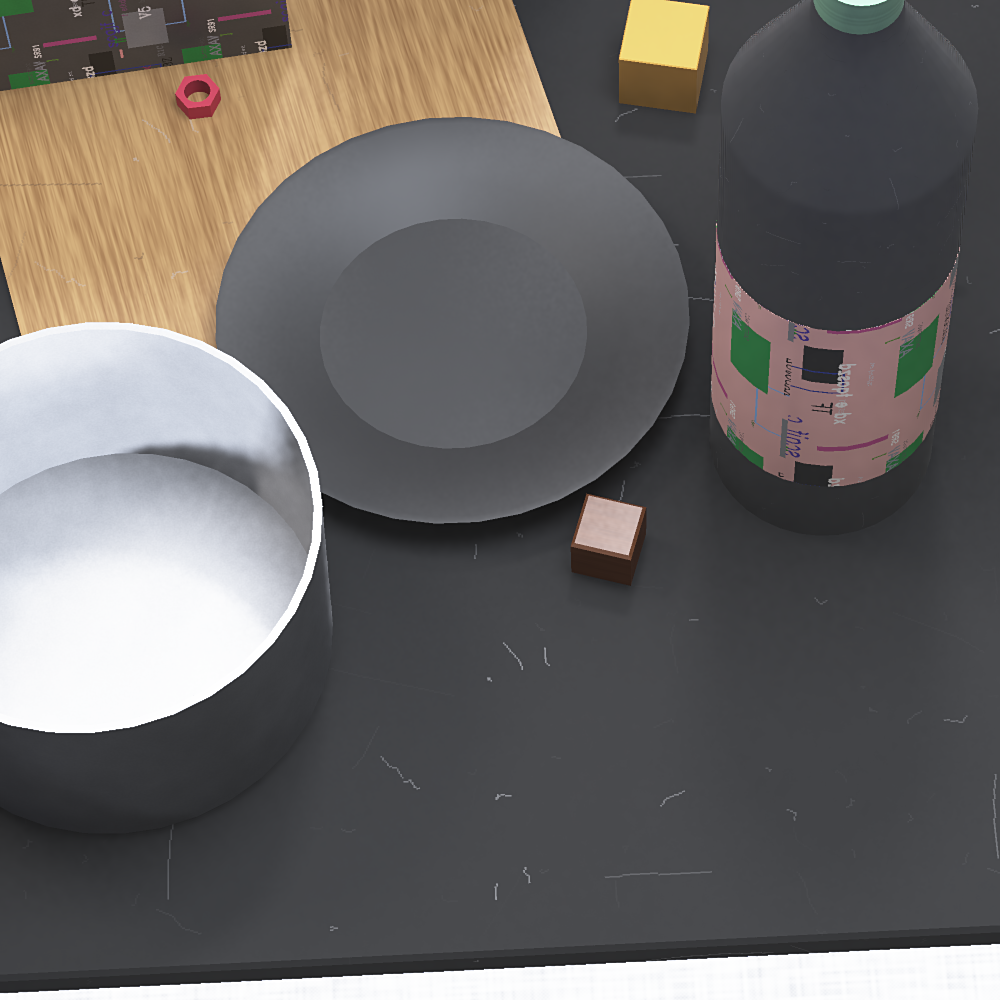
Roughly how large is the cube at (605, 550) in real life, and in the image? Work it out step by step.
Real size ≈ 3.1 cm
Edge pixels: (599, 578), (617, 501)
Size in the image = sqrt((617 - 599)^2 + (578 - 501)^2) = 79 px
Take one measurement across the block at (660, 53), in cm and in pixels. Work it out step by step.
Real size ≈ 3.5 cm
Edge pixels: (621, 48), (705, 60)
Size in the image = sqrt((705 - 621)^2 + (60 - 48)^2) = 85 px
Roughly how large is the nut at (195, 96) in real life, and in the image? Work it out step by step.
Real size ≈ 1.8 cm
Edge pixels: (176, 99), (219, 94)
Size in the image = sqrt((219 - 176)^2 + (99 - 94)^2) = 43 px
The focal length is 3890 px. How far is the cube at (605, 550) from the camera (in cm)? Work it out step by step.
Distance = focal length * real size / size in the image = 3890 * 3.1 / 79 = 152.6 cm
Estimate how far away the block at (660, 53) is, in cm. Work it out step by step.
Distance = focal length * real size / size in the image = 3890 * 3.5 / 85 = 160.2 cm
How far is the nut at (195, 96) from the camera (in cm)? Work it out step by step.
Distance = focal length * real size / size in the image = 3890 * 1.8 / 43 = 162.8 cm
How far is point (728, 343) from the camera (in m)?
1.436
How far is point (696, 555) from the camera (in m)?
1.515
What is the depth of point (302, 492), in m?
1.468
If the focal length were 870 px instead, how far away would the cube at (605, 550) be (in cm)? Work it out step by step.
Distance = focal length * real size / size in the image = 870 * 3.1 / 79 = 34.1 cm
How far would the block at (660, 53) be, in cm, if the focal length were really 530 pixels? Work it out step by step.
Distance = focal length * real size / size in the image = 530 * 3.5 / 85 = 21.8 cm
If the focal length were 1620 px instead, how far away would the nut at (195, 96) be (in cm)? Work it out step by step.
Distance = focal length * real size / size in the image = 1620 * 1.8 / 43 = 67.8 cm
